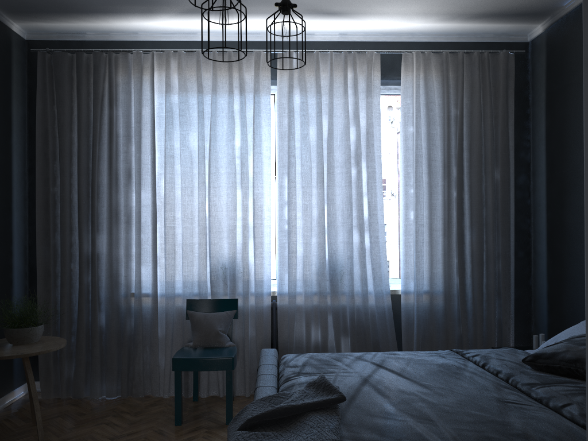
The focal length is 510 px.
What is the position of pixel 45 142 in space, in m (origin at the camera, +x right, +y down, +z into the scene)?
(-1.98, -0.68, 4.06)

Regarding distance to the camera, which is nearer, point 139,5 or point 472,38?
point 139,5

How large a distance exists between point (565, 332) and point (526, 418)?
1398 millimetres

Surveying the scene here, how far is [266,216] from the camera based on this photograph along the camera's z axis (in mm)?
4118

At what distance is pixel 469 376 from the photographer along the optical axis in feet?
8.12

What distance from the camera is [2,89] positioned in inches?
154

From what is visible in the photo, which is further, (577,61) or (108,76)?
(108,76)

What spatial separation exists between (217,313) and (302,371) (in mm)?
1382

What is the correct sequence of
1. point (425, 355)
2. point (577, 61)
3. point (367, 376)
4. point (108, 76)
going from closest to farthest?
point (367, 376) < point (425, 355) < point (577, 61) < point (108, 76)

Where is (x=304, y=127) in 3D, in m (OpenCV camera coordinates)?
(0.08, -0.81, 4.08)

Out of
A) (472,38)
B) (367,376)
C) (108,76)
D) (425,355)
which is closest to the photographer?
(367,376)

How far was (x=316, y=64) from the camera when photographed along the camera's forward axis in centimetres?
409

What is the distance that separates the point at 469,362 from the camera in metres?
2.90

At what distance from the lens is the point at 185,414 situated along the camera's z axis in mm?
3691

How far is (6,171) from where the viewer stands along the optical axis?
395 centimetres

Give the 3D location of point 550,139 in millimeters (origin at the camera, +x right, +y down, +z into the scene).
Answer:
(2064, -715, 4099)

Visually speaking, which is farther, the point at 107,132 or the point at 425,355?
the point at 107,132

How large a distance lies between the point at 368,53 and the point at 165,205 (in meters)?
2.03

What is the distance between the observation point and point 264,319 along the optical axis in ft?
13.4

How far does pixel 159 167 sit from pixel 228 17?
1863 mm

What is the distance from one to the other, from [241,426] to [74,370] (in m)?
2.76

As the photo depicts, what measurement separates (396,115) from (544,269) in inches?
71.6

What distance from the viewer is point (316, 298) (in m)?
4.13
